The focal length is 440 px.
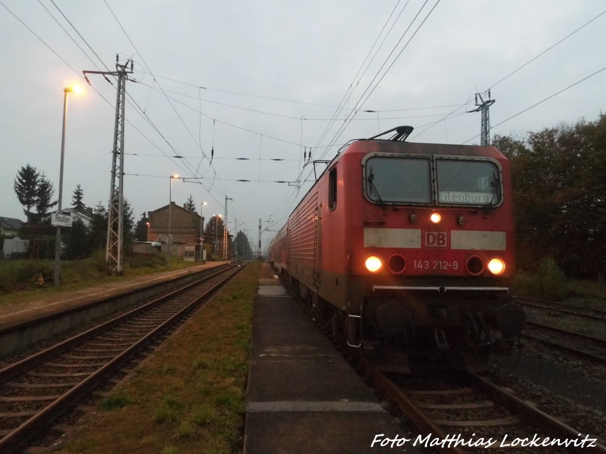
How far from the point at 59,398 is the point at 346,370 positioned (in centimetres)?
371

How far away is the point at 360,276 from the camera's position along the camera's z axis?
5617mm

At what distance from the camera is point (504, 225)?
593 cm

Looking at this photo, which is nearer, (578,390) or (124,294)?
(578,390)

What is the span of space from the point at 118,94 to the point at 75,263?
30.9 ft

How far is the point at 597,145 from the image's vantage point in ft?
69.7

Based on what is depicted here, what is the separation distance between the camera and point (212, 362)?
694 centimetres

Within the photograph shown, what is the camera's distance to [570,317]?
12867 mm

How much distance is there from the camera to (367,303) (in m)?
5.61

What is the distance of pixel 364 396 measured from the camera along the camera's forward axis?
5.26 meters

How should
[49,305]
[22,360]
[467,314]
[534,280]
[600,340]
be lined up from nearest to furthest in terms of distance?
[467,314]
[22,360]
[600,340]
[49,305]
[534,280]

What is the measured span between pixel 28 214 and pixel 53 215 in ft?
188

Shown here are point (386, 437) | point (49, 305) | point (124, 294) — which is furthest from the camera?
point (124, 294)

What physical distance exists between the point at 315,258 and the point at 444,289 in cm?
338

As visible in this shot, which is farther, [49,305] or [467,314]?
[49,305]

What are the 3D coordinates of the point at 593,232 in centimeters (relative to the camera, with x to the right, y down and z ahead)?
(1518, 30, 2305)

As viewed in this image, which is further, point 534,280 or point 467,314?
point 534,280

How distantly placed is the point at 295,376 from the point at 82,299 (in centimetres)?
991

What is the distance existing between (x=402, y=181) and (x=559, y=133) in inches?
979

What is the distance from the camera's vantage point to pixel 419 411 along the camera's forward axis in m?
4.43

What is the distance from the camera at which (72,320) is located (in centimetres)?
1067

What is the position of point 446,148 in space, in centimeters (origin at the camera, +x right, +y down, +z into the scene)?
(205, -113, 632)

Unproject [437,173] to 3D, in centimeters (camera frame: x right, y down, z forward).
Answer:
(186, -74, 611)
